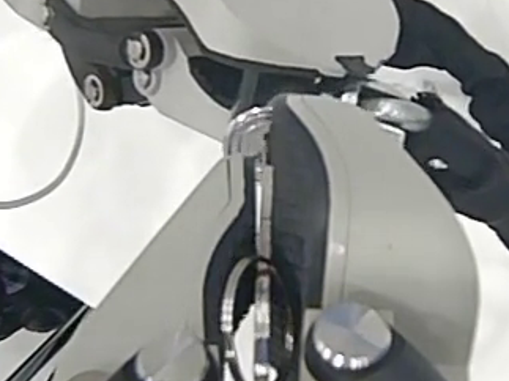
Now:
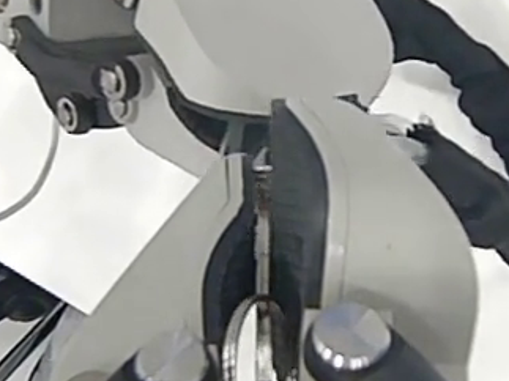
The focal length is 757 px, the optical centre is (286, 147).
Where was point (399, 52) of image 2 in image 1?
[409, 49]
